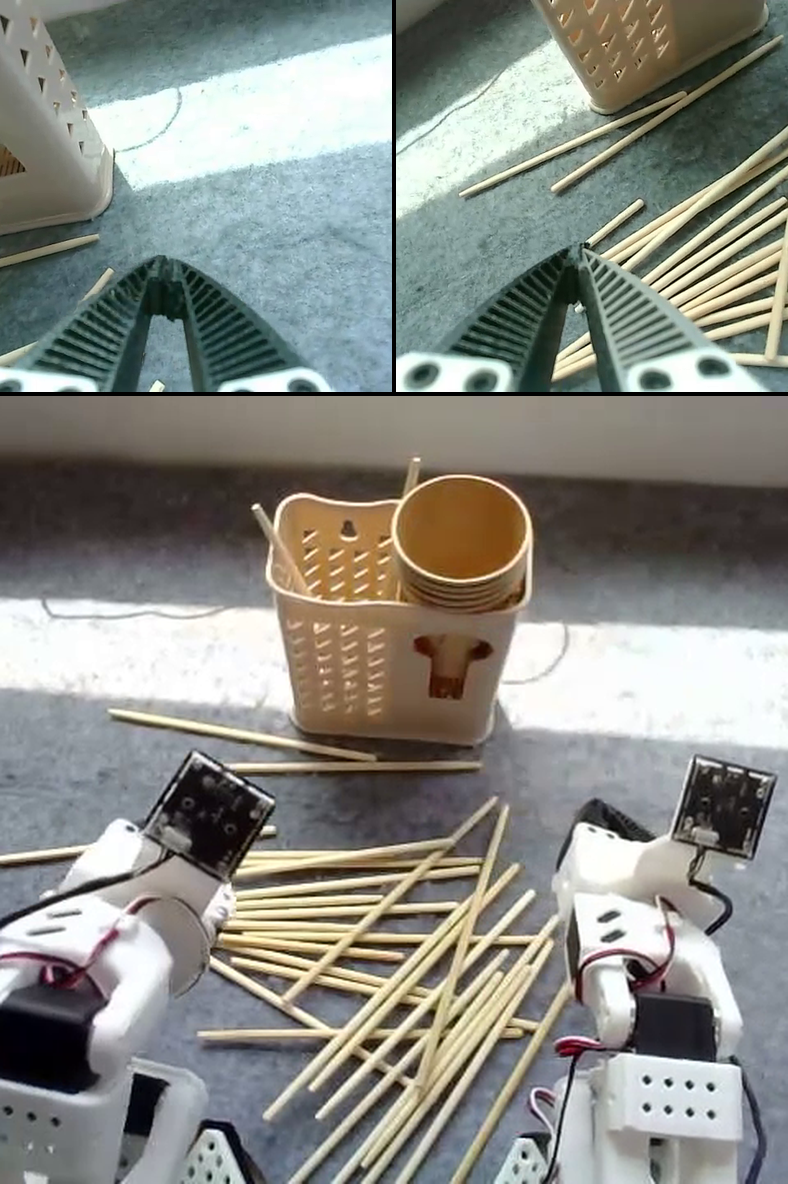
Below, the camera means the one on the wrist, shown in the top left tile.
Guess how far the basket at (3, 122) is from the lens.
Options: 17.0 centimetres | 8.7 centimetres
17.0 centimetres
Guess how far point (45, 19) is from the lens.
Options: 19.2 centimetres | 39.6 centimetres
39.6 centimetres
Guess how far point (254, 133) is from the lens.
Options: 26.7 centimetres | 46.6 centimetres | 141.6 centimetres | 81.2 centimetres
26.7 centimetres
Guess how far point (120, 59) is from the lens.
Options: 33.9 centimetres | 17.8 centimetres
33.9 centimetres
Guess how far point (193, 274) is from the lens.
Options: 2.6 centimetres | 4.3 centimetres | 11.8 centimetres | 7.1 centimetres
11.8 centimetres
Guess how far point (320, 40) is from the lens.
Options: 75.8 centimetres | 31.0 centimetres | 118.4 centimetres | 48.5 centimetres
31.0 centimetres
